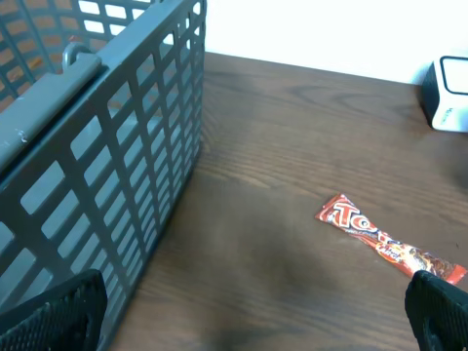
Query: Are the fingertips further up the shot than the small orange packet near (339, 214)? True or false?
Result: false
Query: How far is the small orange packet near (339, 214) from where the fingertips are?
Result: about 34.6cm
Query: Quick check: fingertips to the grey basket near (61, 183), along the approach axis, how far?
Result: about 6.7cm
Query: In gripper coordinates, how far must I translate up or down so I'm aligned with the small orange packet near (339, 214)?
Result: down by 15.8cm
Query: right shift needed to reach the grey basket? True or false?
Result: false
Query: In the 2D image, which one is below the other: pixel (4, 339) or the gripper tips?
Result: pixel (4, 339)
